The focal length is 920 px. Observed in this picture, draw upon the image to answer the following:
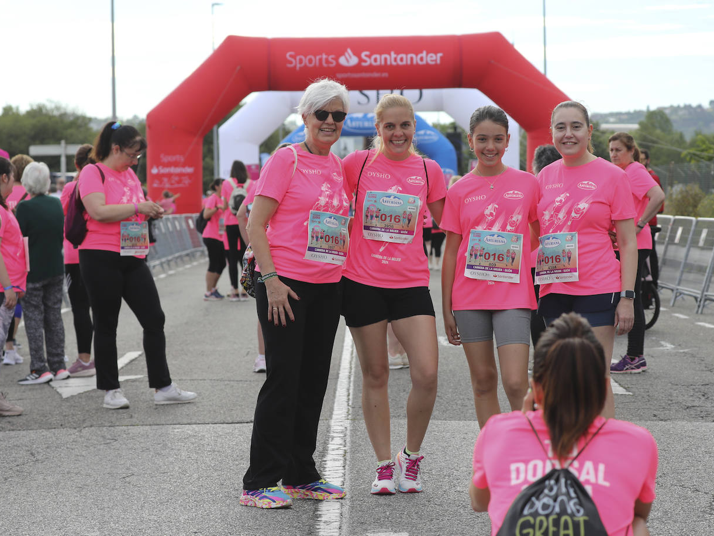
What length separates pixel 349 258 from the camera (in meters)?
4.42

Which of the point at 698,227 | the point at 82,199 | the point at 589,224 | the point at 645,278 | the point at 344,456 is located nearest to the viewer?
the point at 589,224

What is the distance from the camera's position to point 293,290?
4237mm

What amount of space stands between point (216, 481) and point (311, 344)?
0.94 meters

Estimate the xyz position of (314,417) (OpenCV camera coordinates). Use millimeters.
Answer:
(-207, 734, 4540)

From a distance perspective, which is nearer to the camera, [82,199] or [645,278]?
[82,199]

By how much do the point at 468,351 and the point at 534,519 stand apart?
222cm

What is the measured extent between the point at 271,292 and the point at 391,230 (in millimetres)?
639

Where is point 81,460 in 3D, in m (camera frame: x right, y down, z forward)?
(-1.56, 1.09, 5.26)

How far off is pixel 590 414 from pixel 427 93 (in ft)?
78.5

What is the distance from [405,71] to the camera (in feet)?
65.0

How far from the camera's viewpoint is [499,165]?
4355 mm

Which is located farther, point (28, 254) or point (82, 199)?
point (28, 254)

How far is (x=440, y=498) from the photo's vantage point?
172 inches

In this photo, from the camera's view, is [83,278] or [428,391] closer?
[428,391]

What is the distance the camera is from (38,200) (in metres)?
7.80

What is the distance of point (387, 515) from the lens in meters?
4.15

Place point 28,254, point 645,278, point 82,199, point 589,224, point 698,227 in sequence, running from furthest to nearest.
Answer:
1. point 698,227
2. point 645,278
3. point 28,254
4. point 82,199
5. point 589,224

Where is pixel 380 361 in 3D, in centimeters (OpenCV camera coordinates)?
(11, 45, 443)

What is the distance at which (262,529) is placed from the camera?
402 centimetres

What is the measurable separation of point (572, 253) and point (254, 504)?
74.3 inches

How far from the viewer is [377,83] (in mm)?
19948

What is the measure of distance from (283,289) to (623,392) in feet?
12.1
